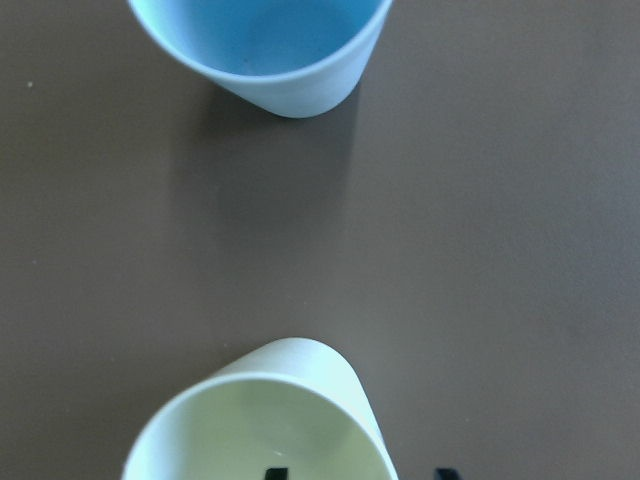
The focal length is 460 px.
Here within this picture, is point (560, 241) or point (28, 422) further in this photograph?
point (28, 422)

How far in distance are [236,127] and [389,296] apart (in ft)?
0.326

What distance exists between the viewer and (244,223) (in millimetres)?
203

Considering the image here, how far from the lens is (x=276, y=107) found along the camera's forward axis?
0.165 metres

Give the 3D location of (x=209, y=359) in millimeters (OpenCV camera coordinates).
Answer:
(-50, 54, 207)

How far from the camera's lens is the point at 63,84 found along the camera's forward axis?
209mm

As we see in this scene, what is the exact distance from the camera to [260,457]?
19.5 cm

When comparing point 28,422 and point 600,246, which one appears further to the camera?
point 28,422

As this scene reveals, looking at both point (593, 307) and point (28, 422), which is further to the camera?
point (28, 422)

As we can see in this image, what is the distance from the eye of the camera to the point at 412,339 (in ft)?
0.651

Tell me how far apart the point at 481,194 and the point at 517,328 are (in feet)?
0.192

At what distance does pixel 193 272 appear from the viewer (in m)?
0.206

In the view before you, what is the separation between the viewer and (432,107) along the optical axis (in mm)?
196

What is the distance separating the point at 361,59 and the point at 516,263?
10.6 centimetres

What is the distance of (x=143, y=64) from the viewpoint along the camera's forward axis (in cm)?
20.6

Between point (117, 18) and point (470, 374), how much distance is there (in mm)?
220

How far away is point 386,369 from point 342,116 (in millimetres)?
111

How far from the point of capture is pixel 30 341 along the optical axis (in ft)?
0.700

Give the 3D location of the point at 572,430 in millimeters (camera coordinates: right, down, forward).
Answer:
(105, 81, 193)

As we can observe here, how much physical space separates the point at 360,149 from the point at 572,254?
9.9 centimetres

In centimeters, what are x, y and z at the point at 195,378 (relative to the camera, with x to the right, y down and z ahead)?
(-5.6, 6.3, 20.7)
